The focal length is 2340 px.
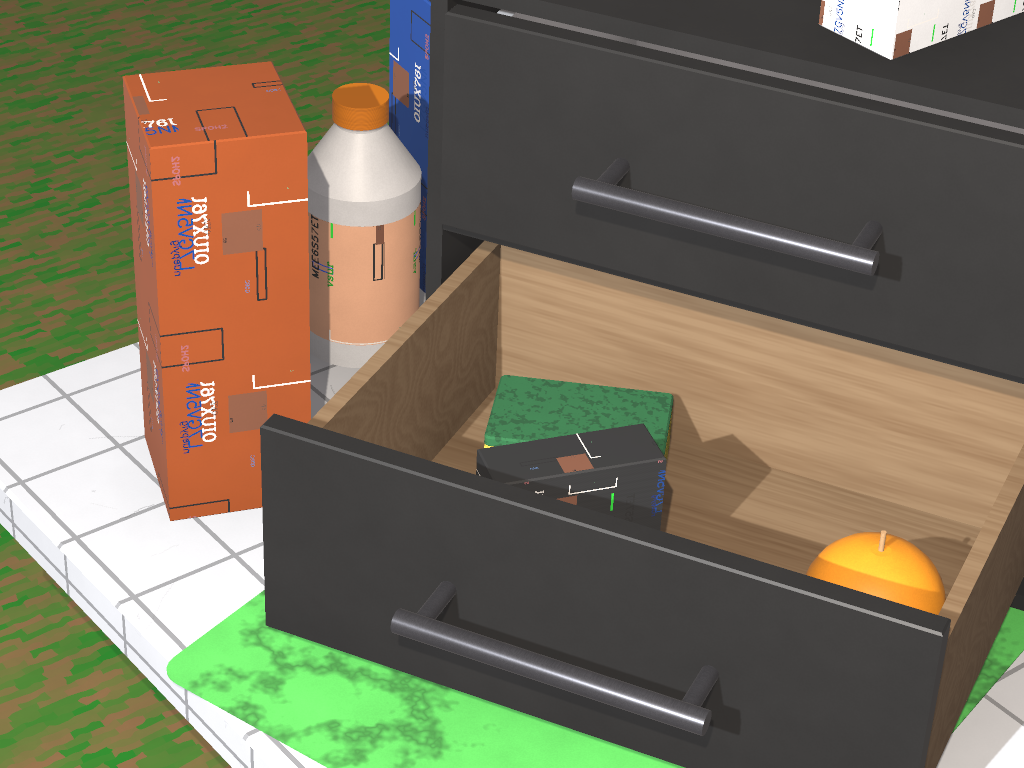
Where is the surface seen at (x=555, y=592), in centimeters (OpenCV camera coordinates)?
(1.9, 8.9, 99.6)

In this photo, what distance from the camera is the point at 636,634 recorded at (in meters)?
0.99

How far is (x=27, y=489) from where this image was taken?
118.4 cm

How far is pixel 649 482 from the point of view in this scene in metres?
1.07

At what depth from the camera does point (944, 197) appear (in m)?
1.02

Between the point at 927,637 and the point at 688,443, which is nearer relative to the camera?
the point at 927,637

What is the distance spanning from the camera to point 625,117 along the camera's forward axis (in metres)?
1.07

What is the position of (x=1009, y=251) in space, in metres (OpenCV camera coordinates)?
(0.218, -0.058, 1.024)

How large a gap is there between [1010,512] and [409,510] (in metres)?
0.26

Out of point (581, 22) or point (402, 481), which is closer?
point (402, 481)

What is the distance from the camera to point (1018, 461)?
1.06 metres

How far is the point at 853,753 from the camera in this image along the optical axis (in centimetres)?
96.9

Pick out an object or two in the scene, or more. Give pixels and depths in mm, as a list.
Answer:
- box (217, 275): 1096 mm

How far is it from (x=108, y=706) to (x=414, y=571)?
3.823 ft

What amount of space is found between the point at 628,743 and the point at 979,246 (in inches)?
10.51

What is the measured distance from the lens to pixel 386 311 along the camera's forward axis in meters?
1.27

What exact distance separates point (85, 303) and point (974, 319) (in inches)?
70.55

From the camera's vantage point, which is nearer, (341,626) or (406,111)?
(341,626)
